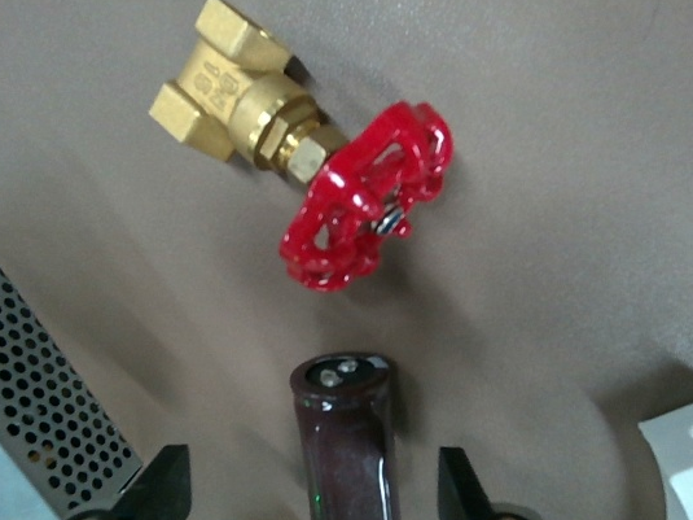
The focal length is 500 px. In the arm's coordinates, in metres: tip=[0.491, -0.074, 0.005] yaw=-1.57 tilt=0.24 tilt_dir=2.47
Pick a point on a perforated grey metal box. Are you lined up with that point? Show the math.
Perforated grey metal box: at (18, 378)
Where the gripper would land: (313, 480)
Error right in the image: about -0.099 m
Error up in the image: about 0.033 m
Image right, in the arm's axes = (cos(yaw), sin(yaw)) = (cos(-1.57), sin(-1.57)) = (0.001, -1.000)
Image up, in the arm's axes = (-sin(yaw), cos(yaw)) = (1.000, 0.001)
Move = error right * image right + error up * image up = -0.099 * (0.001, -1.000) + 0.033 * (1.000, 0.001) = (0.033, 0.099) m
Goal = tip + move = (0.491, -0.074) + (0.033, 0.099) = (0.524, 0.025) m
Distance to move = sqrt(0.033^2 + 0.099^2) = 0.104 m
Lined up (within 0.02 m)? 0.104 >= 0.02, so no
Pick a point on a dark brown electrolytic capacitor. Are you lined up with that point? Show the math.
Dark brown electrolytic capacitor: at (346, 462)
Where the gripper would land: (313, 480)
Error right in the image: about 0.013 m
Error up in the image: about 0.019 m
Image right, in the arm's axes = (cos(yaw), sin(yaw)) = (cos(-1.57), sin(-1.57)) = (0.001, -1.000)
Image up, in the arm's axes = (-sin(yaw), cos(yaw)) = (1.000, 0.001)
Move = error right * image right + error up * image up = 0.013 * (0.001, -1.000) + 0.019 * (1.000, 0.001) = (0.019, -0.013) m
Goal = tip + move = (0.491, -0.074) + (0.019, -0.013) = (0.510, -0.087) m
Distance to move = sqrt(0.019^2 + (-0.013)^2) = 0.023 m
Lined up (within 0.02 m)? 0.023 >= 0.02, so no
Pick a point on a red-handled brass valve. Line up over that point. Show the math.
Red-handled brass valve: at (367, 195)
Where the gripper would land: (313, 480)
Error right in the image: about 0.022 m
Error up in the image: about 0.095 m
Image right, in the arm's axes = (cos(yaw), sin(yaw)) = (cos(-1.57), sin(-1.57)) = (0.001, -1.000)
Image up, in the arm's axes = (-sin(yaw), cos(yaw)) = (1.000, 0.001)
Move = error right * image right + error up * image up = 0.022 * (0.001, -1.000) + 0.095 * (1.000, 0.001) = (0.095, -0.022) m
Goal = tip + move = (0.491, -0.074) + (0.095, -0.022) = (0.586, -0.096) m
Distance to move = sqrt(0.095^2 + (-0.022)^2) = 0.098 m
Lined up to begin with (within 0.02 m)? 0.098 >= 0.02, so no
